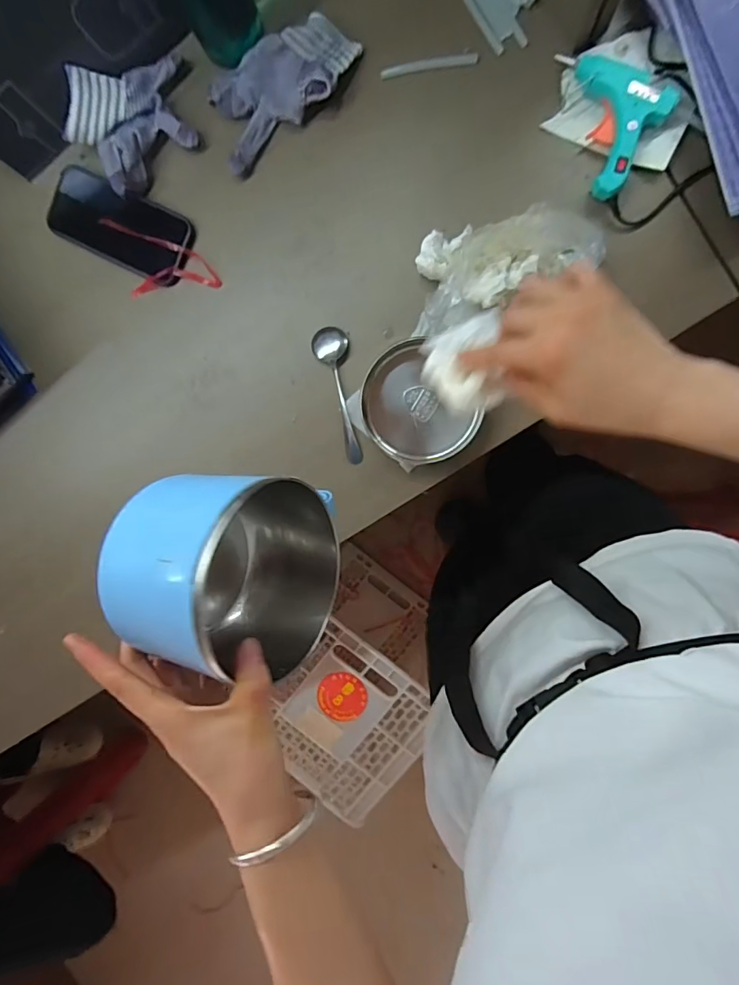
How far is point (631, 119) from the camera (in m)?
0.466
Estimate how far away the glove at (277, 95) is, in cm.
51.6
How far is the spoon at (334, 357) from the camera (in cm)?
55.6
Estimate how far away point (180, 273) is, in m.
0.552
